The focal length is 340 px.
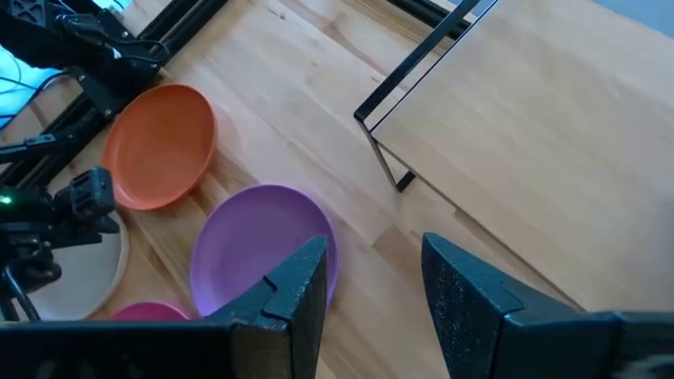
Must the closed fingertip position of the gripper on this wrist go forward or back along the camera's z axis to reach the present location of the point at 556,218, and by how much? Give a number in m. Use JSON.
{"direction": "forward", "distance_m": 0.127}

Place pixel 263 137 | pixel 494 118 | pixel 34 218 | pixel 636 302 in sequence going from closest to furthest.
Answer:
pixel 636 302, pixel 494 118, pixel 34 218, pixel 263 137

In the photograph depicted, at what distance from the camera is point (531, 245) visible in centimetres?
23.6

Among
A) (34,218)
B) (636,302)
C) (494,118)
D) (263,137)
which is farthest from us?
(263,137)

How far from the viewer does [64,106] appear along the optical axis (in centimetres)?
61.5

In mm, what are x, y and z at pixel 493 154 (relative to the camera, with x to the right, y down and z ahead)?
(114, -27, 259)

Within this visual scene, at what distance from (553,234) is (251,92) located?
0.443 meters

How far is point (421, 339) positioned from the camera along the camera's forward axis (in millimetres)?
371

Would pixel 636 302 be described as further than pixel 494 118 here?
No

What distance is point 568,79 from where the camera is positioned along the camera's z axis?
26.0 centimetres

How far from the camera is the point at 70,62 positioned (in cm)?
48.0

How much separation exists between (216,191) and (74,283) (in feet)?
0.858

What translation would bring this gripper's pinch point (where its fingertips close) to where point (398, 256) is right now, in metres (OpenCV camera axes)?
(0.054, 0.060, 0.292)

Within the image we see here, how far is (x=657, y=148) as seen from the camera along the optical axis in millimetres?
232

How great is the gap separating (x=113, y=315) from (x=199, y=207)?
0.192m

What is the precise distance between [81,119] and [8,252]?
1.089 feet

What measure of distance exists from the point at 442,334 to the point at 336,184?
36.3 centimetres

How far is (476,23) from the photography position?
293 mm

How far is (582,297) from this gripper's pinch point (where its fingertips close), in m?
0.190

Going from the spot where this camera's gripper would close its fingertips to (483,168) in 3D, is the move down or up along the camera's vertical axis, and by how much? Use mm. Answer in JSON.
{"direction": "up", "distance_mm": 34}

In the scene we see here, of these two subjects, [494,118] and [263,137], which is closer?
[494,118]

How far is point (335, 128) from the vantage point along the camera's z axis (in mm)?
468

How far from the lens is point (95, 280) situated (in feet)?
1.630

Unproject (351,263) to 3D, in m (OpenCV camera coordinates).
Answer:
(0.009, 0.089, 0.412)

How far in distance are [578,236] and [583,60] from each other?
0.138 metres

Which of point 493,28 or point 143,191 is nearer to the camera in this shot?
point 493,28

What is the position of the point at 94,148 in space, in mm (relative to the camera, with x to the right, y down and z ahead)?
(-421, -69, 569)
